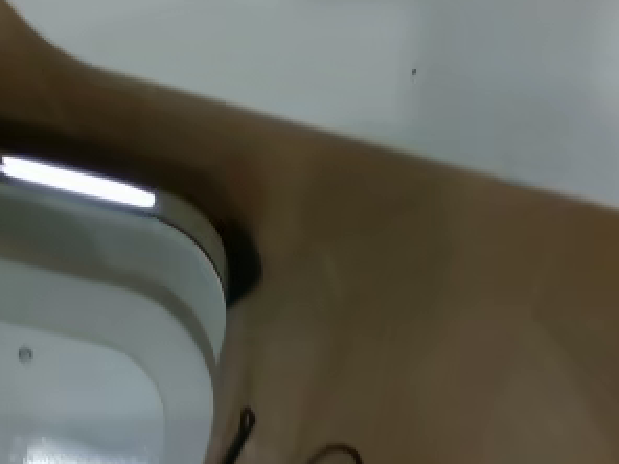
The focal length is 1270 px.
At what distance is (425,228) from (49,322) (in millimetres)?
466

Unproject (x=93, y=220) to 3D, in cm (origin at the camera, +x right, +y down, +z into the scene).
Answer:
(-14.4, -0.8, 83.8)

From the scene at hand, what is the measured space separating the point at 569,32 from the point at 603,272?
738 mm

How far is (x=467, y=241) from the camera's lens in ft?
3.58

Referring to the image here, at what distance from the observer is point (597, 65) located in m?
0.39

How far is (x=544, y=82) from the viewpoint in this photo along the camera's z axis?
1.281ft

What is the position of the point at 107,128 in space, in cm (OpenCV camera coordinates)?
(-16.8, -8.7, 105.5)

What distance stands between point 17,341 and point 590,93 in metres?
0.40

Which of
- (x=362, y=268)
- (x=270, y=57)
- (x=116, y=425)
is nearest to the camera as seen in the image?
(x=270, y=57)

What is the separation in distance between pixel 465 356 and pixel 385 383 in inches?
2.86

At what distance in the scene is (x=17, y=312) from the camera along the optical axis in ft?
2.26

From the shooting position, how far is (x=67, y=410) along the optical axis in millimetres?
703

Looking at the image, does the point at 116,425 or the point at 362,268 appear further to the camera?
the point at 362,268

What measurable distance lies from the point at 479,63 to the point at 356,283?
71.4cm

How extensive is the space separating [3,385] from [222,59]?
0.37m

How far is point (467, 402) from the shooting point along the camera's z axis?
112.7 centimetres

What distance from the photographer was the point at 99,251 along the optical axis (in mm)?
834

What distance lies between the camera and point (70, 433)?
70.6 cm

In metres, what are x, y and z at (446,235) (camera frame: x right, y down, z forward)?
(0.115, 0.003, 1.089)

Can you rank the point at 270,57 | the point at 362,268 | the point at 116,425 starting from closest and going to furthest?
1. the point at 270,57
2. the point at 116,425
3. the point at 362,268

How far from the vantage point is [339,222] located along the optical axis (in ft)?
3.55

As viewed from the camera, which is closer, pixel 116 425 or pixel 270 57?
pixel 270 57

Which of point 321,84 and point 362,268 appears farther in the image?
point 362,268
